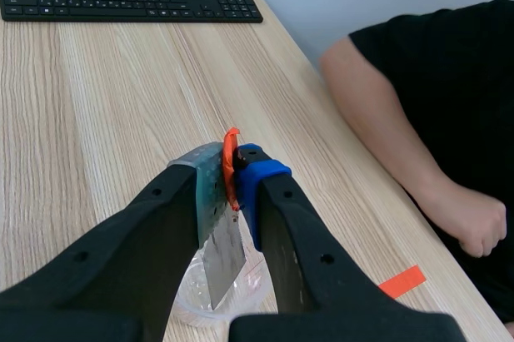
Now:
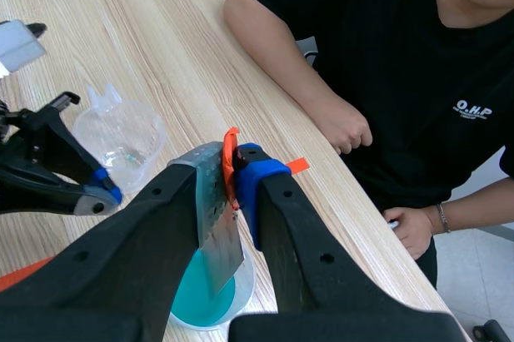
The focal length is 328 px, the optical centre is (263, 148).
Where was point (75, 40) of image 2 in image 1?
[148, 103]
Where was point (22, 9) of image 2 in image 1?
[93, 65]
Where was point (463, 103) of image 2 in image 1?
out of view
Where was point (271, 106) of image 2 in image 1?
[371, 192]
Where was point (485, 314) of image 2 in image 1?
out of view
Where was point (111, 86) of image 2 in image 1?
hidden
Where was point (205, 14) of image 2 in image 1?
[287, 75]
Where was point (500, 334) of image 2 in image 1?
out of view
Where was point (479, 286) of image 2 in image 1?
out of view
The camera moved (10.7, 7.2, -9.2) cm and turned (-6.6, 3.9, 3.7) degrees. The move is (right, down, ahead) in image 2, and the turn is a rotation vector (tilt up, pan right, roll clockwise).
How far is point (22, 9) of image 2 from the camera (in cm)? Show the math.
Same point in image 1: (93, 65)
Lens distortion: too large to triangulate
Depth: about 50.8 cm
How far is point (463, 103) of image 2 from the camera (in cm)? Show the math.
Same point in image 1: out of view, so can't triangulate
Depth: about 51.9 cm
